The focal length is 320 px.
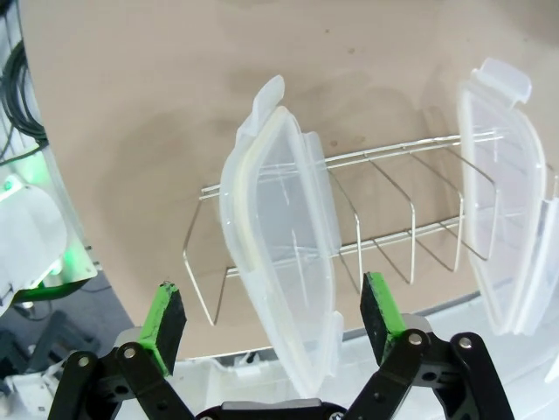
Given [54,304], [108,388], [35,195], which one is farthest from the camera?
[54,304]

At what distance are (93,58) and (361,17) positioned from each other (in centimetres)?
23.3

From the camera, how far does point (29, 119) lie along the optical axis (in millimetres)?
351

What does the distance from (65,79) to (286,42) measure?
0.202 m

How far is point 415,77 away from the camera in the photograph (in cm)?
24.7

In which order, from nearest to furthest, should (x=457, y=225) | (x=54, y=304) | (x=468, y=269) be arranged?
1. (x=457, y=225)
2. (x=468, y=269)
3. (x=54, y=304)

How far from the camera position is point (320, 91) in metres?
0.250

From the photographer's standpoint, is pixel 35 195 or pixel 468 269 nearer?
pixel 468 269

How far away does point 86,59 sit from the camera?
222 millimetres

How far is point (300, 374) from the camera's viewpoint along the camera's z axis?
159 millimetres

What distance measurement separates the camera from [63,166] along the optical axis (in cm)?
25.9

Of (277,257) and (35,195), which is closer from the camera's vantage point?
(277,257)

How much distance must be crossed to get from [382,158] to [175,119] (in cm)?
18.5

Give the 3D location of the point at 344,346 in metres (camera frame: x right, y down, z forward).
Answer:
(0.323, 0.641, 1.476)

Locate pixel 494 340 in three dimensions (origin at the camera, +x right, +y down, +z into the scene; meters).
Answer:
(1.032, 0.594, 1.199)

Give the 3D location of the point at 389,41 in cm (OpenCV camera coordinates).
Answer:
(9.4, -15.0, 23.3)

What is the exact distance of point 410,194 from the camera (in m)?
0.292

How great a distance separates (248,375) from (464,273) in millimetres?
1376

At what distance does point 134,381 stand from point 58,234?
447 millimetres

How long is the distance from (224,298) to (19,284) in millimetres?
297

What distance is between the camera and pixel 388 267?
0.325 meters

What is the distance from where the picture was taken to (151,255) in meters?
0.304

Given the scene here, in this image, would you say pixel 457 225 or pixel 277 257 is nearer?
pixel 277 257
